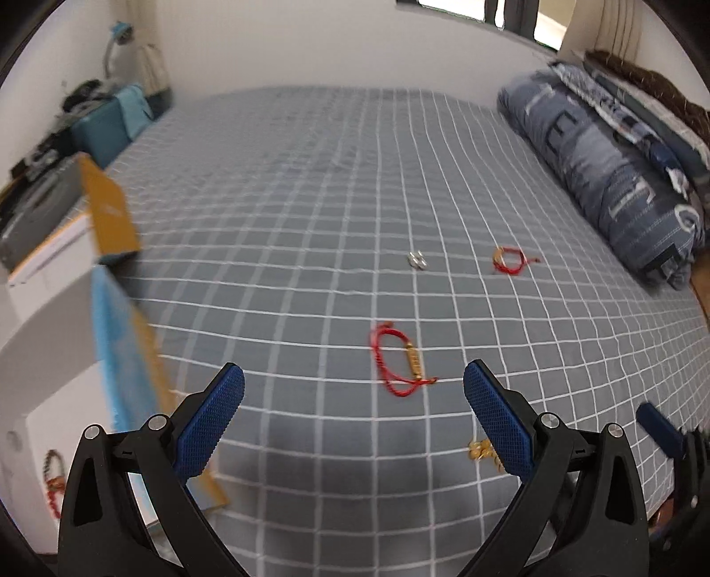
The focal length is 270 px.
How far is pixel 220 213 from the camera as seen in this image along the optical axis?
417mm

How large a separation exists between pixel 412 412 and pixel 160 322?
303 mm

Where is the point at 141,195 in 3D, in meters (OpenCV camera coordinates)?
(-0.494, -0.223, 0.465)

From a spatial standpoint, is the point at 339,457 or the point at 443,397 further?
the point at 443,397

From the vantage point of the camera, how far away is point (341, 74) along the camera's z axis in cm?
79.2

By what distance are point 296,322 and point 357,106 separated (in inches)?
31.25

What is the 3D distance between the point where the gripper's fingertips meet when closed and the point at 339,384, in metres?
0.129

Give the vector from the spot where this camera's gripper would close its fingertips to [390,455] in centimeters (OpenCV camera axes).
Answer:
(3.3, 11.0, 7.8)

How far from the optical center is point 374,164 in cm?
55.0

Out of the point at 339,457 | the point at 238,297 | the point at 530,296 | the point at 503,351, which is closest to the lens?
the point at 339,457

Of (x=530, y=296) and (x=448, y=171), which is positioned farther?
(x=448, y=171)

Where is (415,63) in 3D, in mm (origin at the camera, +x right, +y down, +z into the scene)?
(234, -856, 738)

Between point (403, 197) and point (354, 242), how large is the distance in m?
0.162

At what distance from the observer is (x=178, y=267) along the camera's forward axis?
12.98 inches

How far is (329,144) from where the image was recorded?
600 millimetres

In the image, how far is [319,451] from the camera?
0.684 ft

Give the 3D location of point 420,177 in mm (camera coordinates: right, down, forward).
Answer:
(141, -240, 528)

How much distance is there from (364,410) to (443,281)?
0.194m

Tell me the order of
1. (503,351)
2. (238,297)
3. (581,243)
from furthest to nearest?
(581,243)
(238,297)
(503,351)

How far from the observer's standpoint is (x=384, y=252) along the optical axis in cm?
37.1

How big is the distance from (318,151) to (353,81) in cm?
53.4

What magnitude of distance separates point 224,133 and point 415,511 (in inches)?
36.54

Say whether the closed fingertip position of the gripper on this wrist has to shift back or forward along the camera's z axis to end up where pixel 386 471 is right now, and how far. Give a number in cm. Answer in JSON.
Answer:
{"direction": "forward", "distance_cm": 6.9}

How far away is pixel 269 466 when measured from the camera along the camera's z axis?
0.196m

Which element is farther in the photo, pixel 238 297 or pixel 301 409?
pixel 238 297

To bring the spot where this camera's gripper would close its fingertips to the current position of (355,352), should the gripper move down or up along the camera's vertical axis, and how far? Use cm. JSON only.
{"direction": "down", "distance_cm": 2.6}

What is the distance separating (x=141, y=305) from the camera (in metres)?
0.283
